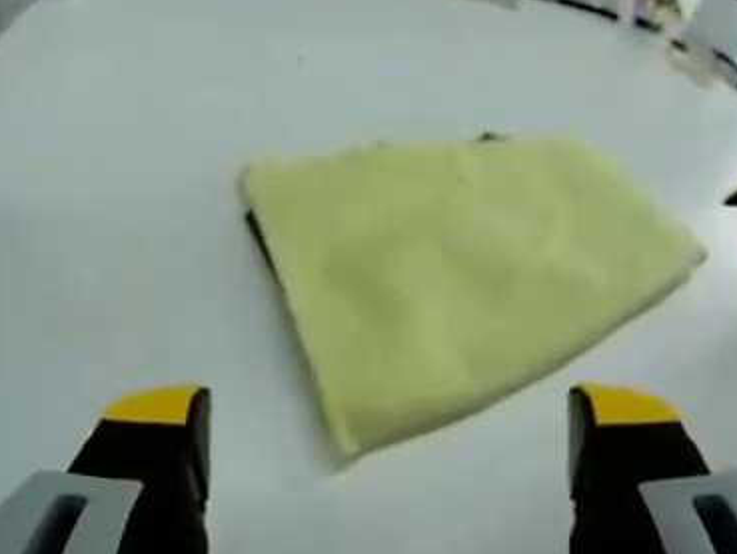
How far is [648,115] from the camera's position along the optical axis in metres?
0.58

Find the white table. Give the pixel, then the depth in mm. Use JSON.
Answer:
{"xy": [78, 205], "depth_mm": 258}

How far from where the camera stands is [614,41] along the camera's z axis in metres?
0.96

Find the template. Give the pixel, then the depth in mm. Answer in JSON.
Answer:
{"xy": [262, 249], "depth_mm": 267}

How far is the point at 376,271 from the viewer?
267 millimetres

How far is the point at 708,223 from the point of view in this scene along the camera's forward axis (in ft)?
1.30

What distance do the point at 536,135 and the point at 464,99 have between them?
0.313 feet

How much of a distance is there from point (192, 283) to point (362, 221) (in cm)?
12.0

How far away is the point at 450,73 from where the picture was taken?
0.50 metres

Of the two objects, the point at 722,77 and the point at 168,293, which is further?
the point at 722,77

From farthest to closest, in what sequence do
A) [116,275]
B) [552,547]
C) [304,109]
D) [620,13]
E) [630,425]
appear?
[620,13] > [304,109] > [116,275] > [552,547] > [630,425]

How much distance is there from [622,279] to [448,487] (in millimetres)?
223

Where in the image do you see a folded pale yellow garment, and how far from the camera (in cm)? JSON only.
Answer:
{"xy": [462, 271], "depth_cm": 28.2}

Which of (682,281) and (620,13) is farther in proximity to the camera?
(620,13)

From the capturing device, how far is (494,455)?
0.680ft

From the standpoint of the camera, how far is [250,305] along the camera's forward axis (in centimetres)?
24.2

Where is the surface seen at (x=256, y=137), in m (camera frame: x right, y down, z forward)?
(-0.097, -0.117, 0.342)

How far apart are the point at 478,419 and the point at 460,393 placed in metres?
0.02

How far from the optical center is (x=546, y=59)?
64.0 cm

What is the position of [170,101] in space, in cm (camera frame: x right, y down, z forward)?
(-19.6, -16.3, 35.6)
